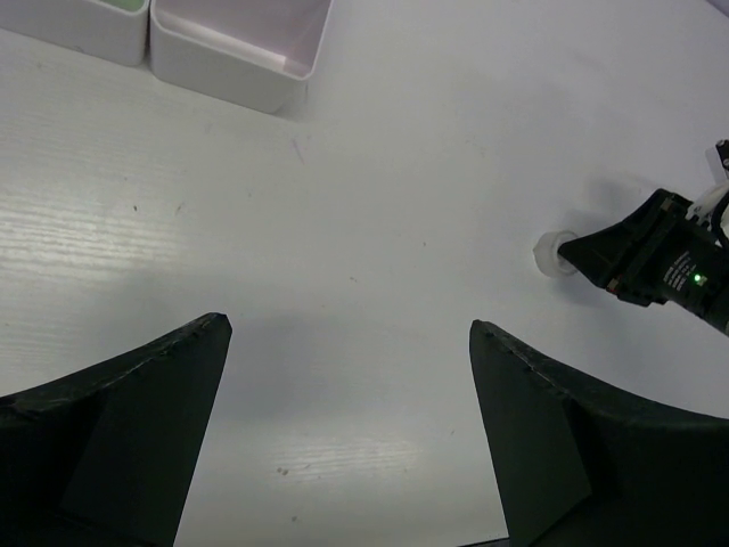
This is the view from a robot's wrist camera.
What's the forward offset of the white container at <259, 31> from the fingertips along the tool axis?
~9.8 inches
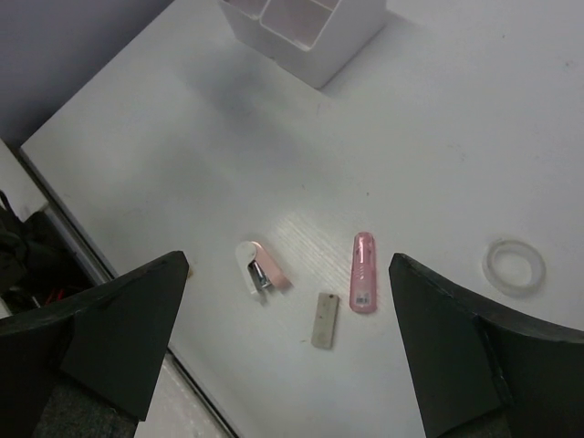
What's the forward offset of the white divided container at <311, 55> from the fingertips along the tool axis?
~13.2 inches
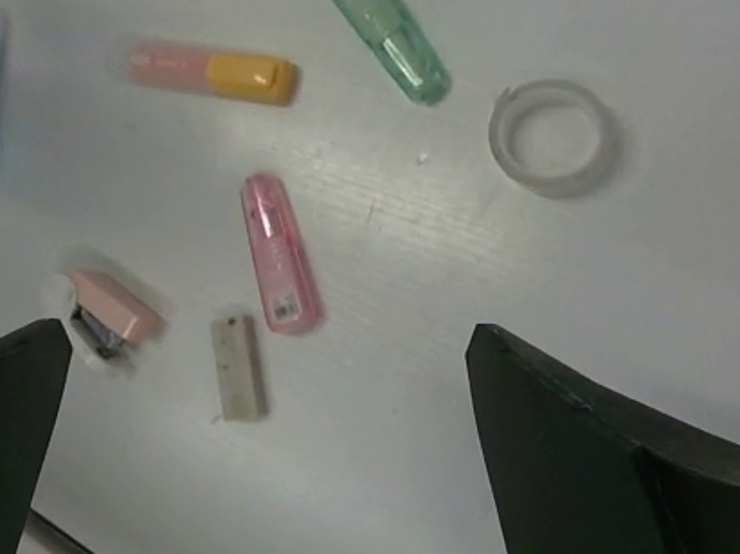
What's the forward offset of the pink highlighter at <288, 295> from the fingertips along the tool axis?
~5.2 inches
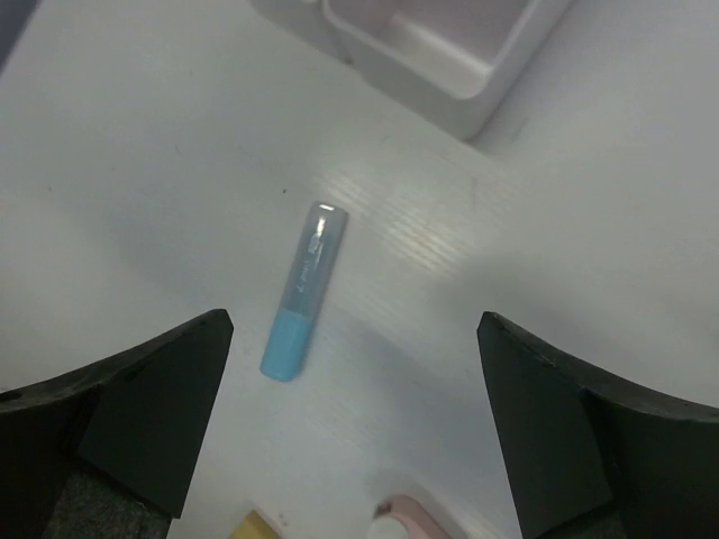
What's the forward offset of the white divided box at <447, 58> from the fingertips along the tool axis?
~7.8 inches
